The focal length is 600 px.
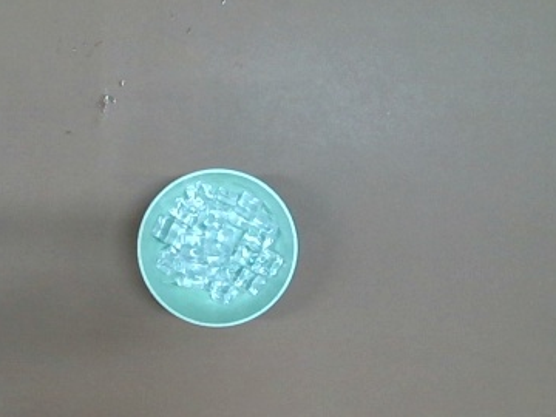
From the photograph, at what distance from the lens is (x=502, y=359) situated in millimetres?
587

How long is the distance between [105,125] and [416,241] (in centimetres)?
29.9

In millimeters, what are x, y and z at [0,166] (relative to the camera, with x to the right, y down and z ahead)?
(-250, -40, 519)

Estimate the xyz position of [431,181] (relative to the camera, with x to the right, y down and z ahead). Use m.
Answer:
(0.135, -0.023, 0.562)

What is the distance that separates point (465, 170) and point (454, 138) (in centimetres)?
3.1

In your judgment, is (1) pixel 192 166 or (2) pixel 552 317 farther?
(2) pixel 552 317

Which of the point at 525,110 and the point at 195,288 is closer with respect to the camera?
the point at 195,288

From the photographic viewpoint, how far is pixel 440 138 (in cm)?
55.8

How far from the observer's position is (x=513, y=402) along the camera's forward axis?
0.59 m

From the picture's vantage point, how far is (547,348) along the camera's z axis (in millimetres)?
591

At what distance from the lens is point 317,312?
1.849ft

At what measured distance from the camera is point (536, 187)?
57.2 centimetres

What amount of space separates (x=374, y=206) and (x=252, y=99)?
145mm

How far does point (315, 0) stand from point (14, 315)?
15.43 inches

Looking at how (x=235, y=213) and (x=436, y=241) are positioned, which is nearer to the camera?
(x=235, y=213)

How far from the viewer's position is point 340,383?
57.3 cm

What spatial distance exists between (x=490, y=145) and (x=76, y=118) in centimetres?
36.7

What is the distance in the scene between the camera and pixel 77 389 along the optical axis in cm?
54.7

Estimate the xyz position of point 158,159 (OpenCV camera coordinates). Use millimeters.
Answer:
(-108, -43, 534)

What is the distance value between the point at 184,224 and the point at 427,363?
268 mm

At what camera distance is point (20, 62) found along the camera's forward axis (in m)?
0.51
